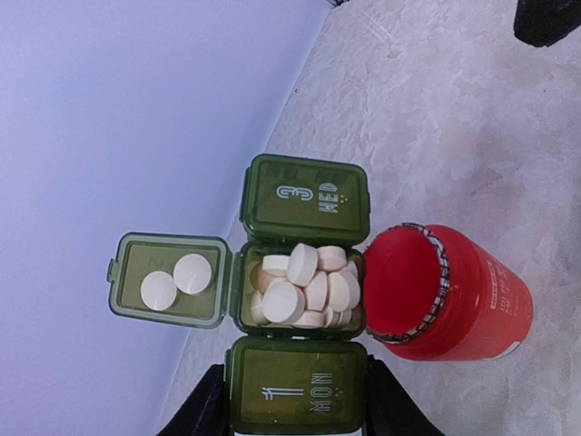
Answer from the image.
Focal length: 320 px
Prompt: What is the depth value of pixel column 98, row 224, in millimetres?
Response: 455

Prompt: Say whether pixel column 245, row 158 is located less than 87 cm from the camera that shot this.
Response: yes

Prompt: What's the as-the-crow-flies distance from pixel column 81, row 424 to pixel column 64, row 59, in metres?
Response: 0.705

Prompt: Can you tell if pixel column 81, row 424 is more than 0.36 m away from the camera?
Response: yes

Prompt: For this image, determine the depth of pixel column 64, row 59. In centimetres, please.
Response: 37.3

